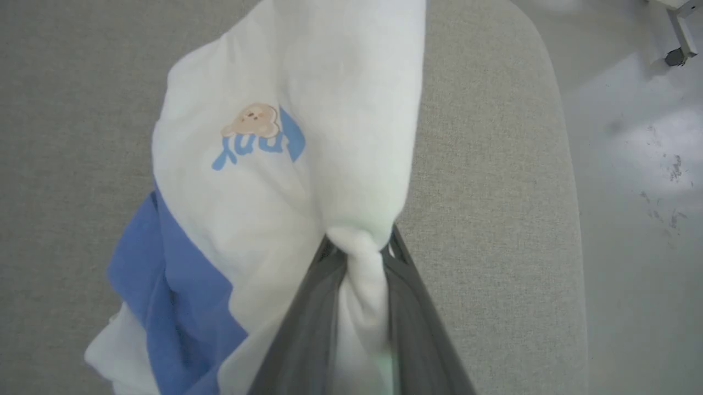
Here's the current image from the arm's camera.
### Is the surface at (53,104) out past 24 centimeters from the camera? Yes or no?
No

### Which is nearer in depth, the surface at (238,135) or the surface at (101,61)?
The surface at (238,135)

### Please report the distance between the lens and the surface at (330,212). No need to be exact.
Approx. 7 centimeters

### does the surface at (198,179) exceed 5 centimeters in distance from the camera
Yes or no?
Yes

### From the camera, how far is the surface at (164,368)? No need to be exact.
Approx. 10 centimeters

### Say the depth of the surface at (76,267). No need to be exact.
Approx. 14 centimeters

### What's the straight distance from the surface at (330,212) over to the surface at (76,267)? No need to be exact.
Approx. 16 centimeters

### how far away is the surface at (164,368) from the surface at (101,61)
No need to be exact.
Approx. 19 centimeters

